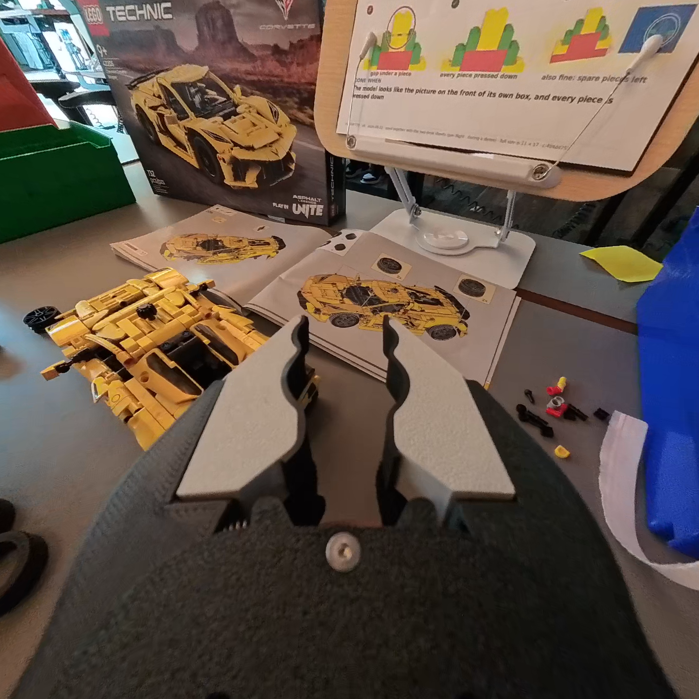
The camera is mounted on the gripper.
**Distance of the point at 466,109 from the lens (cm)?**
Around 26.7 centimetres

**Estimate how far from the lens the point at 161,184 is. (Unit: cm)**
Around 55.2 centimetres

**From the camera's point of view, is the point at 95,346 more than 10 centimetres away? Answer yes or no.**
Yes

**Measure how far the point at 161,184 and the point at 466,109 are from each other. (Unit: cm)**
Around 54.9 centimetres

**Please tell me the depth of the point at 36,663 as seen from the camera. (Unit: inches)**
Around 1.6 inches

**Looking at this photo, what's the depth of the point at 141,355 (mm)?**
Around 212 millimetres

